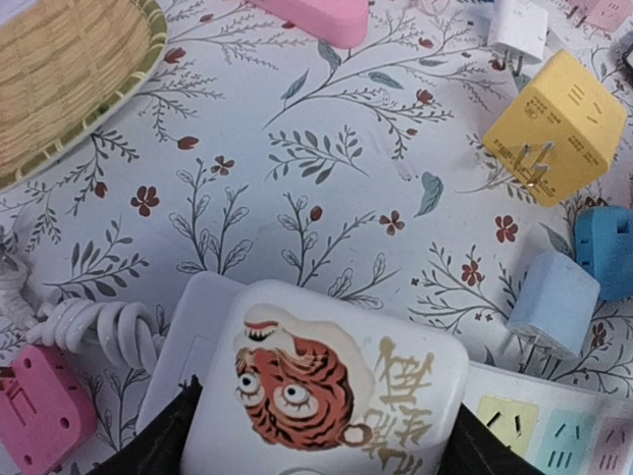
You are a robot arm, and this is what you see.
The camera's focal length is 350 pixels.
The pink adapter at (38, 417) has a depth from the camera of 117 millimetres.
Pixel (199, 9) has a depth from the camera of 211 millimetres.
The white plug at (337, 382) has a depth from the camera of 68 millimetres.
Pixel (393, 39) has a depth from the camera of 210 millimetres.
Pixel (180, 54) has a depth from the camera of 197 millimetres.
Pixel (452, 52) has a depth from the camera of 211 millimetres.
